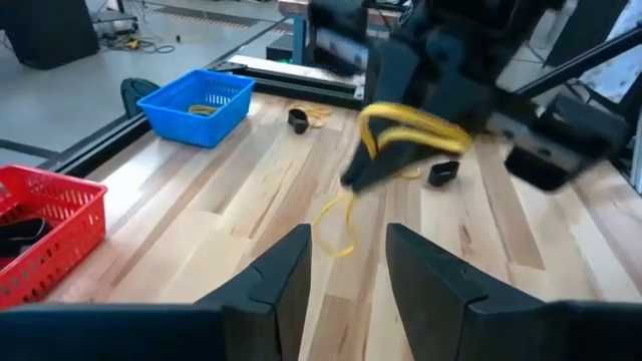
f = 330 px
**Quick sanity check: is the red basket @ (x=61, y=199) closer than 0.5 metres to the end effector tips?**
Yes

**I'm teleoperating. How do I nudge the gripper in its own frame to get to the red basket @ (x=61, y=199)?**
Left by 0.266 metres, down by 0.066 metres, forward by 0.192 metres

